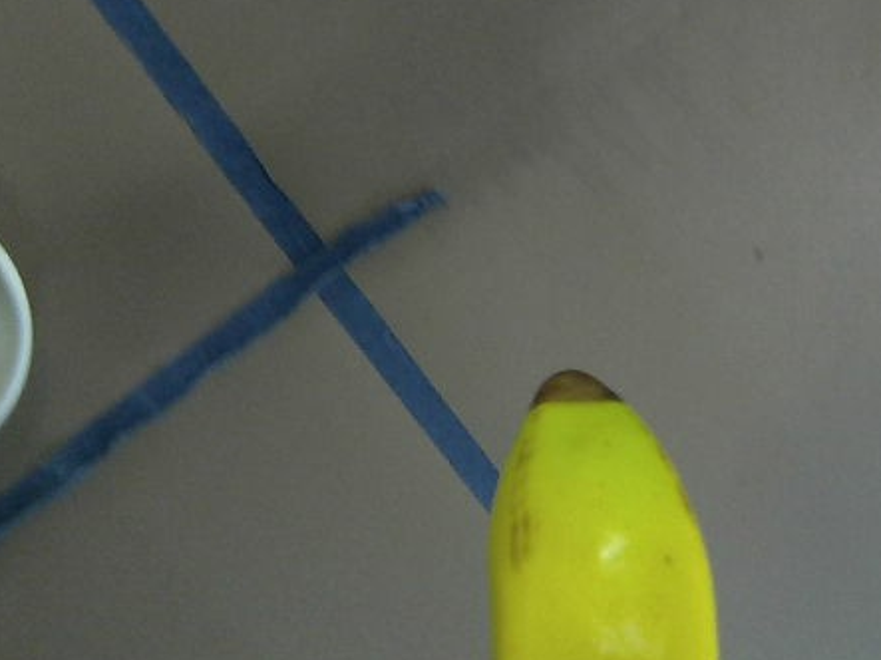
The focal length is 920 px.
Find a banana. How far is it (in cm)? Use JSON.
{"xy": [605, 639], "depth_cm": 10.9}
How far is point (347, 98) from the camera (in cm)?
25.1
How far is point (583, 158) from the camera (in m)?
0.277
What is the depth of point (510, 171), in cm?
27.0
